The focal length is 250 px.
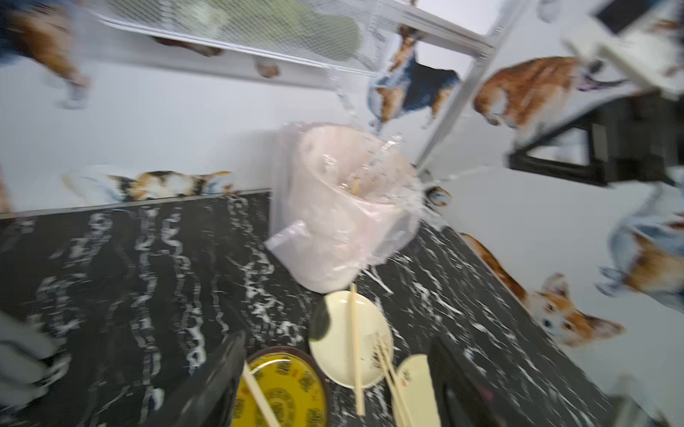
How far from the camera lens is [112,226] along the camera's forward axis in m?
0.44

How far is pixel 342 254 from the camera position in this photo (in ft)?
1.11

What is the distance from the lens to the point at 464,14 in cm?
58.6

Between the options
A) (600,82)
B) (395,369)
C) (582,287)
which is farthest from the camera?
(582,287)

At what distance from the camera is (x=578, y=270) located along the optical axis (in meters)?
0.60

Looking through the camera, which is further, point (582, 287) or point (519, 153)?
point (582, 287)

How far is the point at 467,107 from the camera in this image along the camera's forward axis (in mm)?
764

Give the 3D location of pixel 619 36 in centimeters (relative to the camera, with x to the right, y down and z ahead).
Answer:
(21.4, -12.8, 19.2)

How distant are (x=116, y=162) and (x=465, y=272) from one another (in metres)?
0.81

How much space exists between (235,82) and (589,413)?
0.90 metres

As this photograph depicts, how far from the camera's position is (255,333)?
0.40 meters

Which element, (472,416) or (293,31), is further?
(293,31)

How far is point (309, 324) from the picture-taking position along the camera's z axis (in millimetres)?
437

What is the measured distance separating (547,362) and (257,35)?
0.79 m

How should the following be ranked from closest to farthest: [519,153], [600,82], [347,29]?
[519,153], [347,29], [600,82]

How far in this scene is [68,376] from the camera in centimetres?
30.3

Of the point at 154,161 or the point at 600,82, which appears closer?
the point at 154,161

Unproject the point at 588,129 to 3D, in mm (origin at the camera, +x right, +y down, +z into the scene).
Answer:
(189, -61, 192)

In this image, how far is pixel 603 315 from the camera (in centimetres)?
57.2

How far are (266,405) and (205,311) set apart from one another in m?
0.17

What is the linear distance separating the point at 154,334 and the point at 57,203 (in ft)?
1.06

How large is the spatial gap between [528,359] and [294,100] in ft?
2.36

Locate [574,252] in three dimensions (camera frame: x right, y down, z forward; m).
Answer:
(0.550, 0.086, 0.598)
